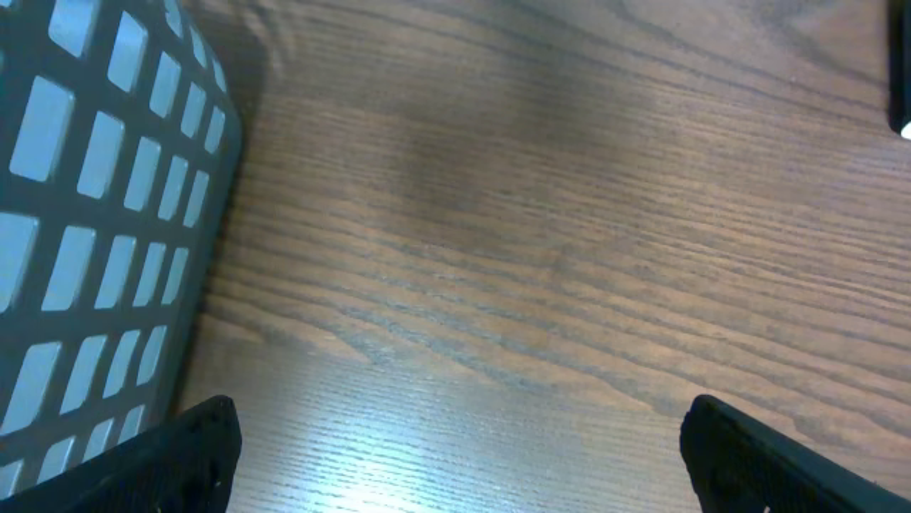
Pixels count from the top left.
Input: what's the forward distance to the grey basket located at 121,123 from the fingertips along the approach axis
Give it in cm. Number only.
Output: 8.2
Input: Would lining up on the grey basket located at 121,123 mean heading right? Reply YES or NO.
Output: NO
